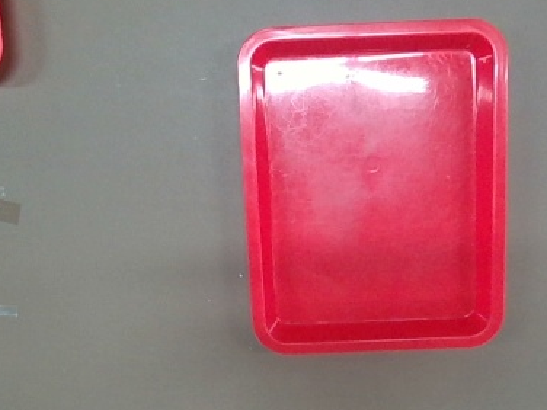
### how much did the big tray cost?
i can't tell its price from a photo.

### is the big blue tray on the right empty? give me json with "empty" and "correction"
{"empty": true, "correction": "the big tray on the right is red, not blue"}

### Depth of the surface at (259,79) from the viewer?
The surface at (259,79) lies at roughly 58.1 cm from the camera.

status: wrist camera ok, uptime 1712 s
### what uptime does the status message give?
1712 s

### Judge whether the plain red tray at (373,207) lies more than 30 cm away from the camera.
yep

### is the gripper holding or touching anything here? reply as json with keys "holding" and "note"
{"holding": null, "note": "no gripper fingers are visible and nothing looks held"}

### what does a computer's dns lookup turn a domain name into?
an ip address

